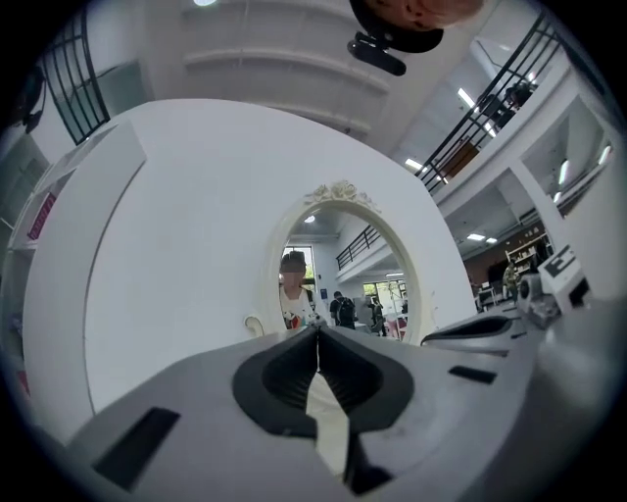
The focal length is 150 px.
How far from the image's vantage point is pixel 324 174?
0.604 metres

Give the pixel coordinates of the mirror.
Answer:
[343, 265]

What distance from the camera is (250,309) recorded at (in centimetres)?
32.6

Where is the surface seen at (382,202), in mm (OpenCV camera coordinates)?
(309, -231, 626)

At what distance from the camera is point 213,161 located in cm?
50.2

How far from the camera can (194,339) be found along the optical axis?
0.870 feet

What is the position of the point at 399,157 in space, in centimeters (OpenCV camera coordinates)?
(263.6, -300.2, 380.3)

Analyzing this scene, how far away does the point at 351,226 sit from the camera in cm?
55.9

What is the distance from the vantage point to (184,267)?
12.84 inches

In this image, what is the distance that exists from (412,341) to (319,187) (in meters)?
0.597

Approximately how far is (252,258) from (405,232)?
0.567 meters

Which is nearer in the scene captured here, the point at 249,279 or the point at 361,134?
the point at 249,279

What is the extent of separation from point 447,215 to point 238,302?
3023 mm

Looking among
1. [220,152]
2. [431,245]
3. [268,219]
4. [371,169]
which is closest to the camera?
[268,219]

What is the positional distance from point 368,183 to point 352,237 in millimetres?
333

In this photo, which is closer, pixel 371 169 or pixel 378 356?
pixel 378 356

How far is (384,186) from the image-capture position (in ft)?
2.307

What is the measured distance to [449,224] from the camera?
2.079 m
